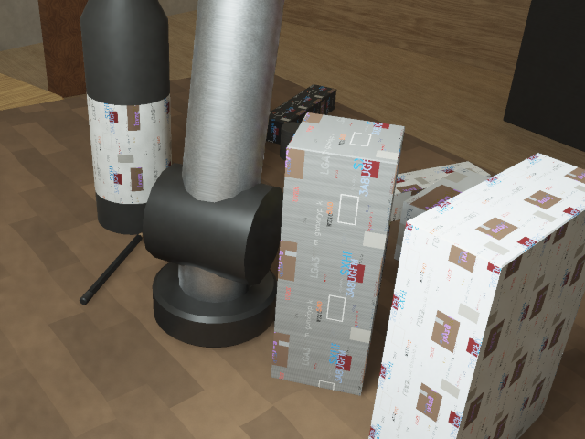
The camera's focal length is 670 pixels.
I want to know how far the pencil at (110, 270) is from the camera. Reply in plain English. Answer: The depth is 68.7 centimeters.
Distance to the point at (327, 113) exceeds distance to the point at (18, 371) by how much? Reply in plain English. Answer: It's 57.5 centimeters farther away.
Tell me how far into the scene the box at (299, 108) sits, measured from the camera. Reply in plain English. Answer: The box at (299, 108) sits about 105.2 centimeters away.
The point at (262, 16) closer than the point at (411, 357)? Return a boolean. Answer: False
How far into the scene is the point at (276, 12), counting from the camera? Reply in plain English. Answer: 53.1 centimeters, roughly.
Camera distance of the point at (537, 160)? Reply in plain English. Answer: Roughly 47.7 centimeters.
How far from the pencil at (110, 270) is the box at (299, 108)? Reply in plain English. Answer: 47.3 centimeters or so.
Please compute the straight-line distance between the point at (18, 371) and the point at (411, 357). Reply in plain English. Answer: Close to 34.0 centimeters.
